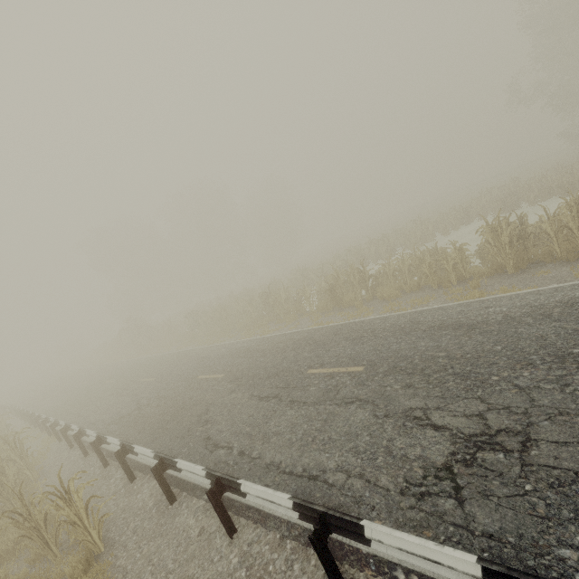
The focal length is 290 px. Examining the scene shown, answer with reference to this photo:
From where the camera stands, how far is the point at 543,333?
18.5 feet

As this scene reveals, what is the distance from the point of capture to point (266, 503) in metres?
4.01

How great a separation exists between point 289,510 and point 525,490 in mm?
2775

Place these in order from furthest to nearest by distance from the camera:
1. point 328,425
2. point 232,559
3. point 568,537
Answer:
1. point 328,425
2. point 232,559
3. point 568,537

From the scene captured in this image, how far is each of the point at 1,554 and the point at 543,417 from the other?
1059 cm

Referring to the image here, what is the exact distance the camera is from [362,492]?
162 inches

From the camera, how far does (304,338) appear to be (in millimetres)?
11258

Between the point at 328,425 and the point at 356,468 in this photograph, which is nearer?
the point at 356,468

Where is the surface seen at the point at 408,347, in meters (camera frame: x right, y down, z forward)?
(2.97, 1.46, 7.22)

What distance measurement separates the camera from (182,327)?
30.7m

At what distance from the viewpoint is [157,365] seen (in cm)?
1744

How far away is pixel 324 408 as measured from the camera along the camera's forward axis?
6.28 m

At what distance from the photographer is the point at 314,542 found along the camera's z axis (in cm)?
304

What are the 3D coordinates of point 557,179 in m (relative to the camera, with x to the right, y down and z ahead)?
(16.01, -6.56, 17.28)

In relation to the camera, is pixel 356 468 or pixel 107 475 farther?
pixel 107 475

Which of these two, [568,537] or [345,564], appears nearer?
[568,537]

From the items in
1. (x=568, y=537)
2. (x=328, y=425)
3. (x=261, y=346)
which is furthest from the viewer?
(x=261, y=346)
